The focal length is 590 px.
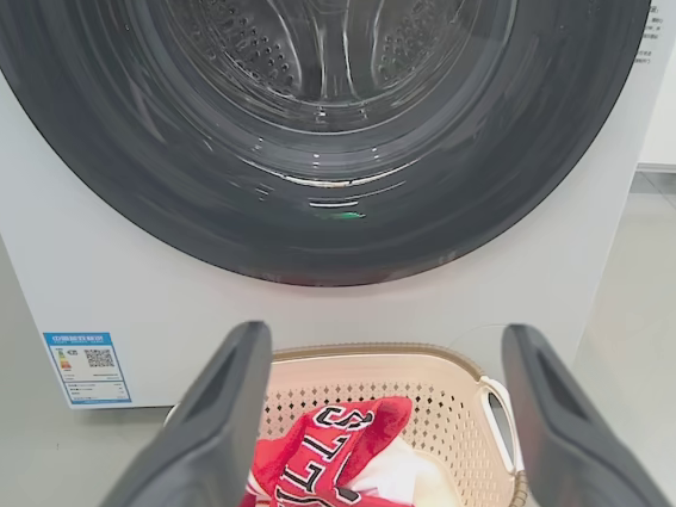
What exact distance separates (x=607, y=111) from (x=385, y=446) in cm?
33.6

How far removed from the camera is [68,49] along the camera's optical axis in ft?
1.417

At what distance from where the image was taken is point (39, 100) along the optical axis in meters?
0.446

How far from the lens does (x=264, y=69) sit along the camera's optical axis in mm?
511

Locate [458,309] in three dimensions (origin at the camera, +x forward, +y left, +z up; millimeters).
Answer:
(599, -125, -60)

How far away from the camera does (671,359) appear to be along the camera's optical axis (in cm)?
76.7

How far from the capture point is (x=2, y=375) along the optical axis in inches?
29.57

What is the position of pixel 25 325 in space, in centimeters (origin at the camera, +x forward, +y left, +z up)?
(83.1, 41.7, -9.8)

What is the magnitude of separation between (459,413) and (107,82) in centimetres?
42.3

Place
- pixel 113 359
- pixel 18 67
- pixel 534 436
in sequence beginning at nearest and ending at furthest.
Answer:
pixel 534 436 → pixel 18 67 → pixel 113 359

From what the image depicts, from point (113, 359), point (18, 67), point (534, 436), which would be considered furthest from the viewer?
point (113, 359)

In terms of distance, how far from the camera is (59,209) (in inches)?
20.82

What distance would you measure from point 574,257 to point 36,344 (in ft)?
2.208

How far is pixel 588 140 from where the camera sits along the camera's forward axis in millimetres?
447

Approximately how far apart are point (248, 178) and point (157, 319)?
0.640 feet

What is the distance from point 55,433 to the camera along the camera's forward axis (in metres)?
0.675

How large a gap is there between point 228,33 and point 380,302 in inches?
11.19

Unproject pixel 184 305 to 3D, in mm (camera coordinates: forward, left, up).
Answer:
(590, 147, -53)

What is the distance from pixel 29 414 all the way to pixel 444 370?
0.472 metres

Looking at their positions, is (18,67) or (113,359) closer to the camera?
(18,67)

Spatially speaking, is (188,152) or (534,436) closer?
(534,436)

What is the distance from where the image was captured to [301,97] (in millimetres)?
522

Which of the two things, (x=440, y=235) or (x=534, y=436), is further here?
(x=440, y=235)
